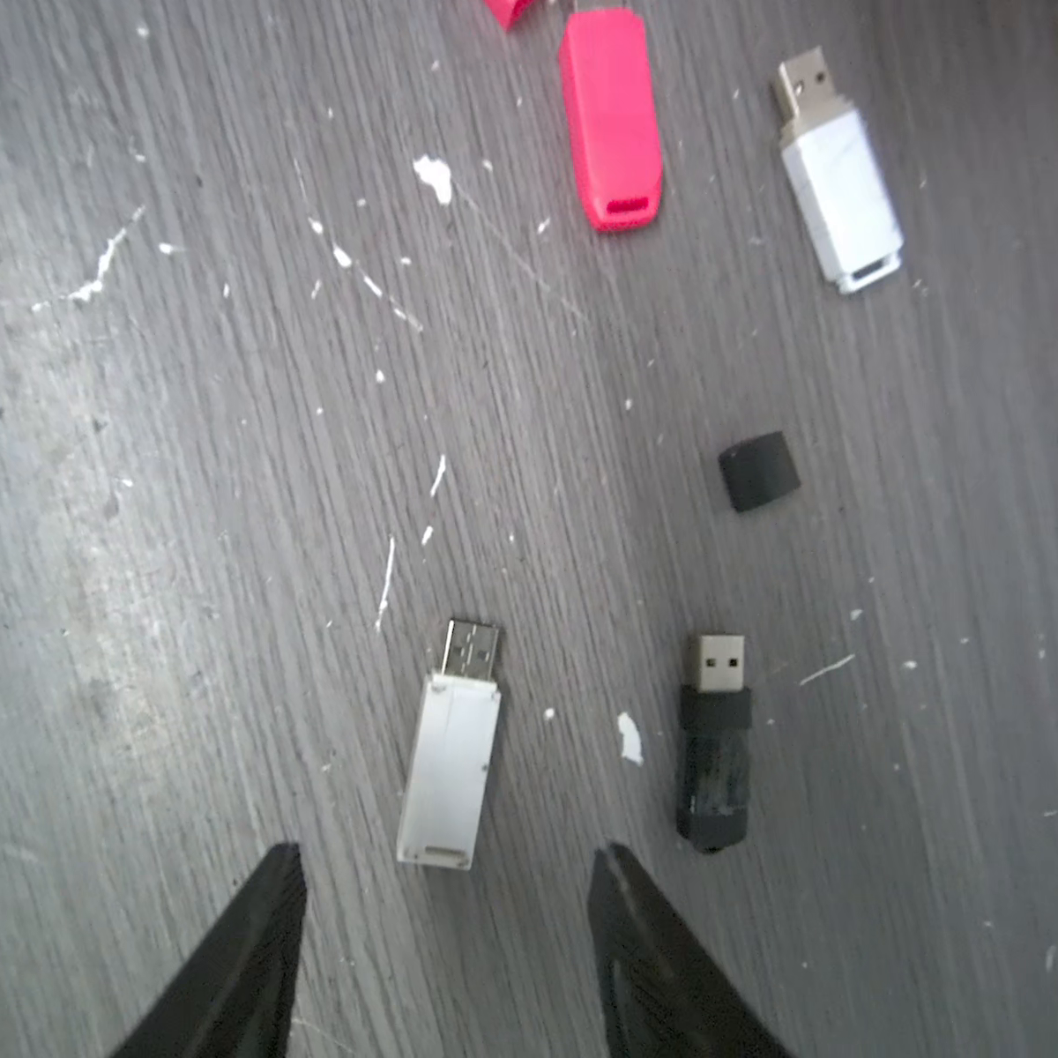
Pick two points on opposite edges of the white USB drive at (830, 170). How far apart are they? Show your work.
Physical size ~ 2.0 cm
Endpoints: (792, 184), (875, 156)
Size in the image = sqrt((875 - 792)**2 + (184 - 156)**2) = 88 px
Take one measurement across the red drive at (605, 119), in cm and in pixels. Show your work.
Physical size ~ 2.0 cm
Endpoints: (570, 124), (655, 113)
Size in the image = sqrt((655 - 570)**2 + (124 - 113)**2) = 86 px
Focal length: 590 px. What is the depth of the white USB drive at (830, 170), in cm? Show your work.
Distance from the camera = focal length * physical size / size in the image = 590 * 2.0 / 88 = 13.4 cm
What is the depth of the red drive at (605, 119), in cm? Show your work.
Distance from the camera = focal length * physical size / size in the image = 590 * 2.0 / 86 = 13.7 cm
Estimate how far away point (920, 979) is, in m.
0.162
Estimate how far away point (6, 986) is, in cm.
13.3
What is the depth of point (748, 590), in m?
0.153
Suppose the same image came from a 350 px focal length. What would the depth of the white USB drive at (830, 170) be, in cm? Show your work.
Distance from the camera = focal length * physical size / size in the image = 350 * 2.0 / 88 = 8.0 cm
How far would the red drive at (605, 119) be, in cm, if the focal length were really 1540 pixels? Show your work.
Distance from the camera = focal length * physical size / size in the image = 1540 * 2.0 / 86 = 35.8 cm
